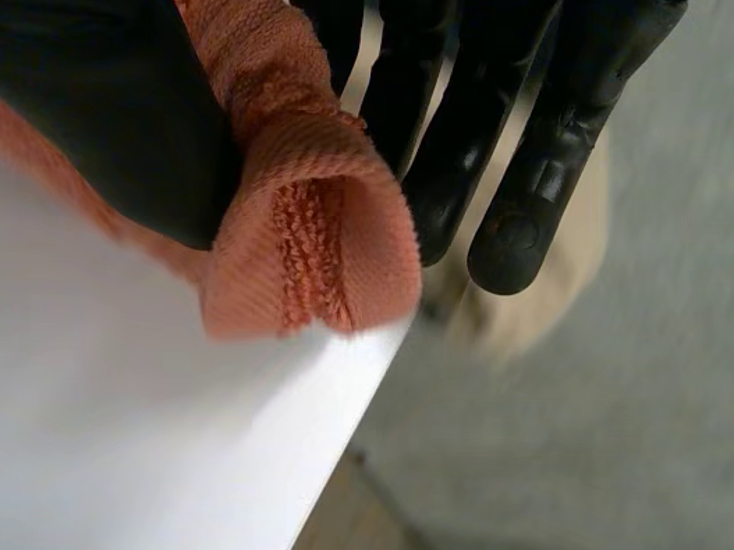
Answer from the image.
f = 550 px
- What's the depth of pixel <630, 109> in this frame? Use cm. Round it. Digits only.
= 63
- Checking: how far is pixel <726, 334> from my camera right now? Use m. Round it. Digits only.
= 0.73
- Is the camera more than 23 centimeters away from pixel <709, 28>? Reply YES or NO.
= YES
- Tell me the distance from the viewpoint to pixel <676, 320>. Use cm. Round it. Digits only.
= 75
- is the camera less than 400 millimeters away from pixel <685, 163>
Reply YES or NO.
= NO
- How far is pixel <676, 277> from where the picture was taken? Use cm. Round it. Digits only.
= 71
